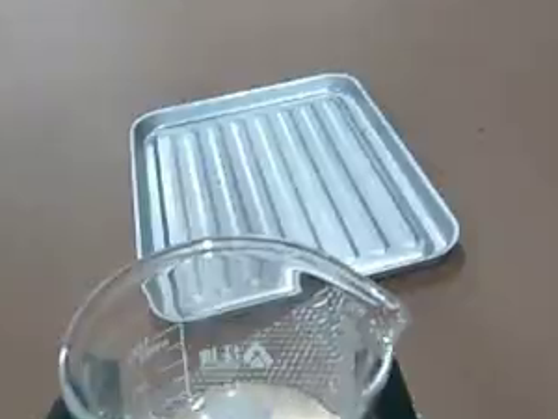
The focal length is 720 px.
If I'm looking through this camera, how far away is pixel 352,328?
0.169 metres
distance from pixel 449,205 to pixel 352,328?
0.328 metres
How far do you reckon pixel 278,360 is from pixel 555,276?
0.287 metres
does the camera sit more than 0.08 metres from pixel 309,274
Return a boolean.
True
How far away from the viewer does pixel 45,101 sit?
0.697 metres
